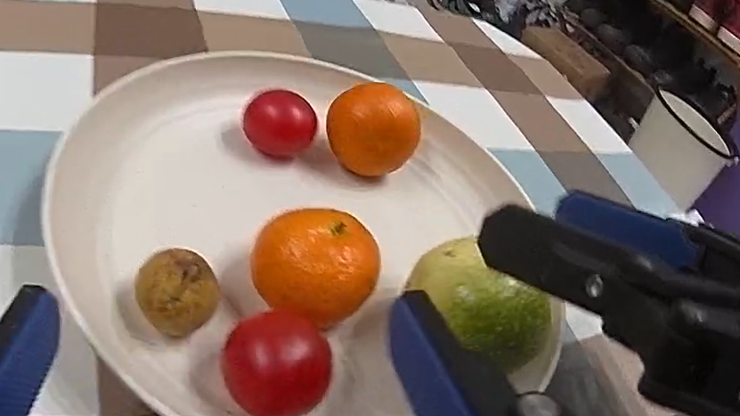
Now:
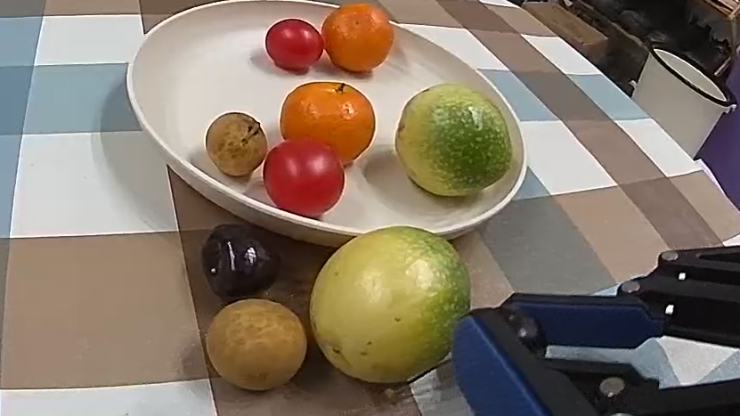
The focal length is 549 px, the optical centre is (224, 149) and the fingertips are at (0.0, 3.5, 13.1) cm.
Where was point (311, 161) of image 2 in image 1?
[287, 348]
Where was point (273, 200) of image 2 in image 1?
[230, 397]
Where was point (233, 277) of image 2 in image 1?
out of view
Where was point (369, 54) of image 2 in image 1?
[383, 157]
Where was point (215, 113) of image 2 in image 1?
[152, 246]
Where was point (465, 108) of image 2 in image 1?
[498, 293]
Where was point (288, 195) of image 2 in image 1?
[251, 396]
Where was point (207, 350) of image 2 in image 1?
out of view
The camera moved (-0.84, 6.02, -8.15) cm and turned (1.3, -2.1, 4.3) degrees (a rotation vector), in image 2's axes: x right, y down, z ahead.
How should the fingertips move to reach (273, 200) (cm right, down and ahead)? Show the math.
Same point in image 1: (230, 397)
Lens distortion: large, but it has little effect on this depth
Without the rotation = (230, 397) rotated by (-1.3, 2.1, -4.3) degrees = (270, 411)
Disparity in y = 411 − 200 = 211 px
Pixels from centre = 411 − 149 = 262 px
Depth = (focal length × move down − pixels from centre × move ahead) ÷ disparity = (549 × 6.02 − 262 × (-8.15)) ÷ 211 = (3304.98 − (-2135.3)) ÷ 211 = 5440.28 ÷ 211 = 25.8 cm
Right of the camera = (x − centre x) × depth ÷ focal length = (273 − 224) × 25.8 ÷ 549 = 2.3 cm
Down from the camera = (y − centre y) × depth ÷ focal length = (200 − 149) × 25.8 ÷ 549 = 2.4 cm
Offset = (right, down, depth) − fingertips = (2.3, 2.4, 25.8) − (0.0, 3.5, 13.1) = (2.3, -1.1, 12.7) cm
Is that point where the fingertips would close? no
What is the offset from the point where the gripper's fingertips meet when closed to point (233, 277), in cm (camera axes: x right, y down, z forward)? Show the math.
Same point in image 1: out of view, so can't triangulate
Depth by eye ≈ 20.6 cm
Right of the camera = (x − centre x) × depth ÷ focal length = (233 − 224) × 20.6 ÷ 549 = 0.3 cm
Down from the camera = (y − centre y) × depth ÷ focal length = (277 − 149) × 20.6 ÷ 549 = 4.8 cm
Offset = (right, down, depth) − fingertips = (0.3, 4.8, 20.6) − (0.0, 3.5, 13.1) = (0.3, 1.3, 7.5) cm
Is that point where the fingertips would close? no
